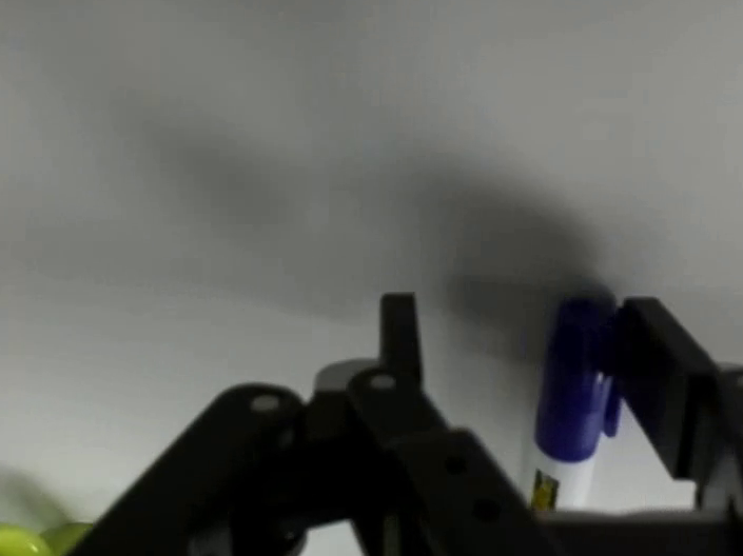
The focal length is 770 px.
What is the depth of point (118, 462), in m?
0.24
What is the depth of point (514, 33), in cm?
15.3
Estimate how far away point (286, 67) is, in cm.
16.3
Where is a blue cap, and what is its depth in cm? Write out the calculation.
Location: (578, 398)
Edge pixels: (571, 461), (595, 300)
Size in the image = √((595 - 571)² + (461 - 300)²) = 163 px
Physical size ≈ 3.8 cm
Depth = focal length × physical size / size in the image = 770 × 3.8 / 163 = 18.0 cm
